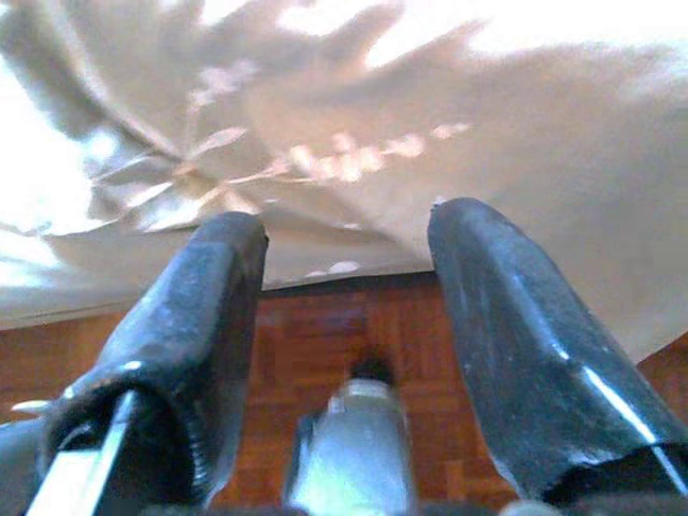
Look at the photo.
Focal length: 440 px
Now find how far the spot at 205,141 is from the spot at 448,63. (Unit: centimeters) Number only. 13.3
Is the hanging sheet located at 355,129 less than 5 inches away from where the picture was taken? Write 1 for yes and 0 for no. 0
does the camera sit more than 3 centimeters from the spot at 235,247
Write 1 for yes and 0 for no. 1
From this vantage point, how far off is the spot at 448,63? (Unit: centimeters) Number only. 14.6
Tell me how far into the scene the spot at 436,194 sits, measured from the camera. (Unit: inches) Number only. 7.6
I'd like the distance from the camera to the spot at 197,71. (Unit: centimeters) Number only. 18.6
